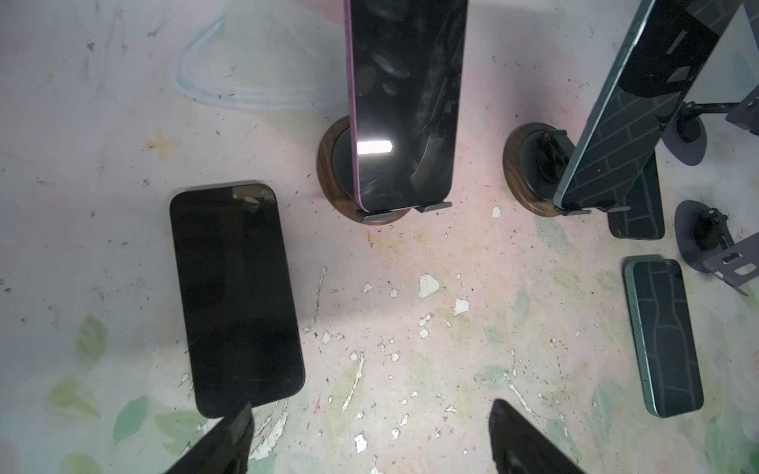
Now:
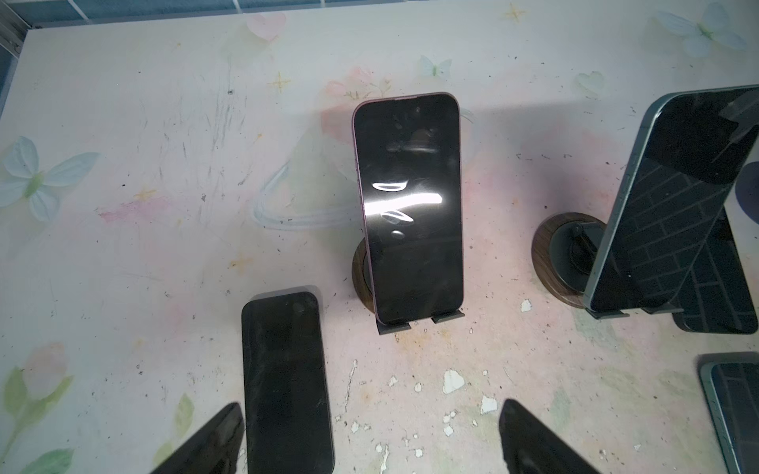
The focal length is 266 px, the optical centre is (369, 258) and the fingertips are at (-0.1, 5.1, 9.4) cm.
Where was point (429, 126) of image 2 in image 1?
out of view
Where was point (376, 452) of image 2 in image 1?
[351, 361]
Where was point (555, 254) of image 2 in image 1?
[525, 161]
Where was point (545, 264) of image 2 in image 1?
[516, 171]
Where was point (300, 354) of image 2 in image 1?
[257, 258]
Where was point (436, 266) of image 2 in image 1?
[427, 147]
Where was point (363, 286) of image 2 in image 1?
[332, 182]
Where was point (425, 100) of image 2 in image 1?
out of view
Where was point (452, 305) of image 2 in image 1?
[439, 194]
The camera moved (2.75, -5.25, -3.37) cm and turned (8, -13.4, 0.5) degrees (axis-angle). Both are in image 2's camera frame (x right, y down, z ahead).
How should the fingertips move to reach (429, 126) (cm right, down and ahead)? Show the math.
In image 1: out of view, so can't triangulate
Depth ≈ 17.1 cm
Right of the camera ≈ 3.9 cm
Down from the camera ≈ -7.9 cm
From the fingertips = (right, down, depth) − fingertips = (3.9, -7.9, 17.1) − (-0.1, 5.1, 9.4) = (4.0, -13.0, 7.7) cm
Between the fingers? no
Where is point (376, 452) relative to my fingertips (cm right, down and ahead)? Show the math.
In image 1: (351, 361)
Lens distortion: small, but non-square pixels can throw off triangulation
Depth ≈ 23.0 cm
Right of the camera ≈ 0.7 cm
Down from the camera ≈ 15.6 cm
From the fingertips = (right, down, depth) − fingertips = (0.7, 15.6, 23.0) − (-0.1, 5.1, 9.4) = (0.8, 10.5, 13.6) cm
Between the fingers? no
